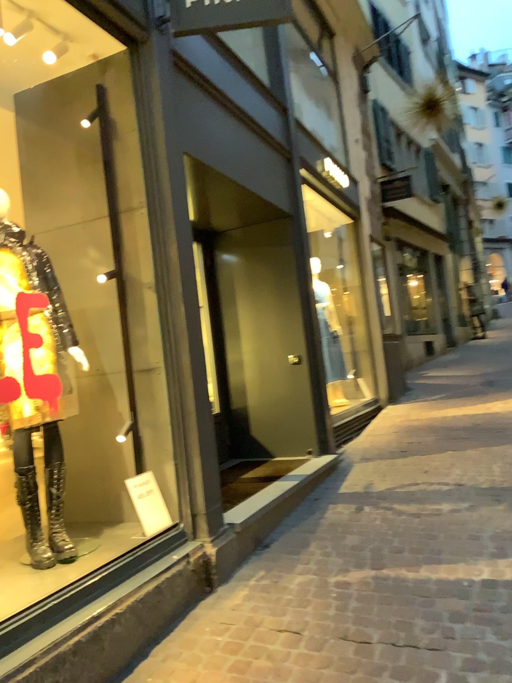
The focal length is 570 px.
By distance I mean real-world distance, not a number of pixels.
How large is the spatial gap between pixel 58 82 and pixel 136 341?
166cm

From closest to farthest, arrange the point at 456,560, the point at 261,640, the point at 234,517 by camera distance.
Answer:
the point at 261,640 → the point at 456,560 → the point at 234,517

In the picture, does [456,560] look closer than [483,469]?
Yes

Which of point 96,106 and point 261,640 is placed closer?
point 261,640

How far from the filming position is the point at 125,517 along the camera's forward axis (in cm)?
319

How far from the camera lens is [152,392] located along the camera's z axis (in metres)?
3.14

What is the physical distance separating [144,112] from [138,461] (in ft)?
6.46

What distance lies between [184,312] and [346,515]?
173 cm

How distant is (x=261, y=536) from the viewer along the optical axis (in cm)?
349

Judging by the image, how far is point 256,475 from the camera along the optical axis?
4.34 meters

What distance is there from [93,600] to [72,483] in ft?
3.25

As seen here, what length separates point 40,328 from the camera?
253 cm

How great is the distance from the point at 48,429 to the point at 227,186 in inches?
89.0

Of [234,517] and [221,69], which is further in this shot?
[221,69]

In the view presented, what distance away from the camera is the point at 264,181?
4.62m

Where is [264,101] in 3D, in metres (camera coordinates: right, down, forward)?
(0.08, -1.97, 4.80)

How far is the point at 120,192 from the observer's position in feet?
10.6

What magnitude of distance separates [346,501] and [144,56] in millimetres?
3103

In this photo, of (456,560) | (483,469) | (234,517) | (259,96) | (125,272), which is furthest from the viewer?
(259,96)

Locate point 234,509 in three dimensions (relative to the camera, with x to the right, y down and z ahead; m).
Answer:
(-0.13, 1.11, 3.57)

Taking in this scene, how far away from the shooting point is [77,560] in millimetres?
2527

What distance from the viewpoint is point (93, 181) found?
3.34 m

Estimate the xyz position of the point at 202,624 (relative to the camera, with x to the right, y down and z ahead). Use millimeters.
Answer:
(-236, 1312, 2562)
